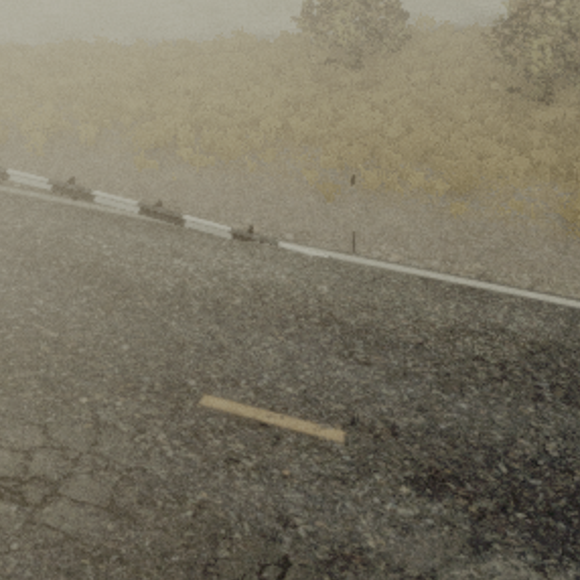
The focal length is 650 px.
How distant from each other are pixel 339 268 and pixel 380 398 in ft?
9.59

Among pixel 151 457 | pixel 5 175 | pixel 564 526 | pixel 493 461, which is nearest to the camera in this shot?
pixel 564 526

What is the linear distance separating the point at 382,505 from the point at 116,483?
3.59 metres

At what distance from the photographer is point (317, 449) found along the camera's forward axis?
9.59 metres

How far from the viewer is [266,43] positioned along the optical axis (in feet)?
61.0

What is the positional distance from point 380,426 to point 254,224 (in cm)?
540

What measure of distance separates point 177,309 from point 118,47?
35.5 feet

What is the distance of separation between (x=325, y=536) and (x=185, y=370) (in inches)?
134

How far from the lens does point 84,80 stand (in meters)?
18.2

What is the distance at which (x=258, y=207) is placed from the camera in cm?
1381

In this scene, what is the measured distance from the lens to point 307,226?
13281 mm

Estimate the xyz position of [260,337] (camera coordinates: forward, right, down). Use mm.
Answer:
(11061, -426, 696)

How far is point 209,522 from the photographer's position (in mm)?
9103

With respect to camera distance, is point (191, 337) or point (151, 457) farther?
point (191, 337)

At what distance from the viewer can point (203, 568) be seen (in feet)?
28.7

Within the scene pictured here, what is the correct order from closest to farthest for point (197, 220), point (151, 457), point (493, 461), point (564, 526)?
point (564, 526)
point (493, 461)
point (151, 457)
point (197, 220)

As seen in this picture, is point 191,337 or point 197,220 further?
point 197,220

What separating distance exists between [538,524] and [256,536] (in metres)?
3.58

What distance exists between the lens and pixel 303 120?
53.4ft

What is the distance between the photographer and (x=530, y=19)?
45.9ft

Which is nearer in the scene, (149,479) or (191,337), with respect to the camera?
(149,479)

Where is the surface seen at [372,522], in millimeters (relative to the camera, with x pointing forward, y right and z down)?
(8833, 1110, 2888)

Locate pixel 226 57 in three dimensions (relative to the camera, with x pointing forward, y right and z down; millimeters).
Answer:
(18704, -1862, -6940)
